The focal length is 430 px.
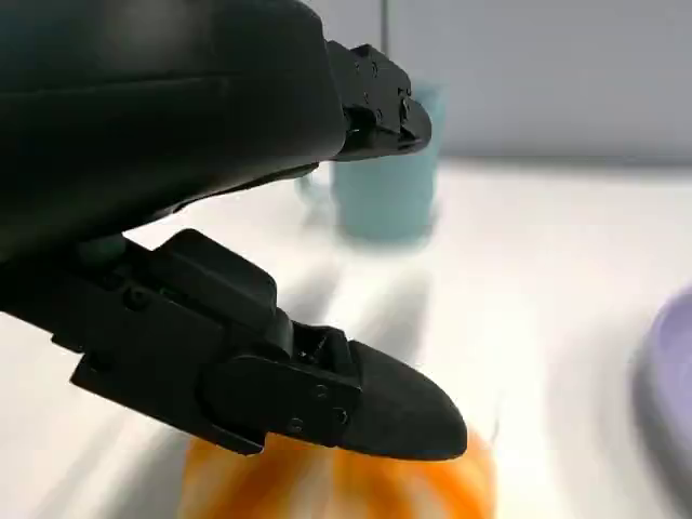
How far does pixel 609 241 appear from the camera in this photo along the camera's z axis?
0.311m

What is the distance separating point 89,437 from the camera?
0.200 metres

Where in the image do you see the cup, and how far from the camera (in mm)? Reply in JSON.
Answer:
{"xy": [389, 195], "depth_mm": 296}

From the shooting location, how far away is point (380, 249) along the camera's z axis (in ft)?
1.065

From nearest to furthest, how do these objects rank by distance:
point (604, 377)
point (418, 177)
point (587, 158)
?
point (604, 377) → point (418, 177) → point (587, 158)

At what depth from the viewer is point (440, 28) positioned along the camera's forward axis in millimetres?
387

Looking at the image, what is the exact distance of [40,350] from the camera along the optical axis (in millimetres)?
252

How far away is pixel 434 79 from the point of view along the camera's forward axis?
41.4 centimetres

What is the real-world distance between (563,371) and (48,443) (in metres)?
0.255

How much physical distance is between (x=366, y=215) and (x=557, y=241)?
0.144 metres

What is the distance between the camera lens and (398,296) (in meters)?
0.278

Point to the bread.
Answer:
[433,487]

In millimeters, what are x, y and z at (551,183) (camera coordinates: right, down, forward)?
(187, -73, 396)

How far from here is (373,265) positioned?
309 mm

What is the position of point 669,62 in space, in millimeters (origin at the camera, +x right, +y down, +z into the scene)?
(255, -161, 338)

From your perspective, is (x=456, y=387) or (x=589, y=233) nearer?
(x=456, y=387)

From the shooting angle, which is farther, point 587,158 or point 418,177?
point 587,158

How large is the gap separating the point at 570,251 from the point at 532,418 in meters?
0.154

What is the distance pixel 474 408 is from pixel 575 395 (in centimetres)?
5.0
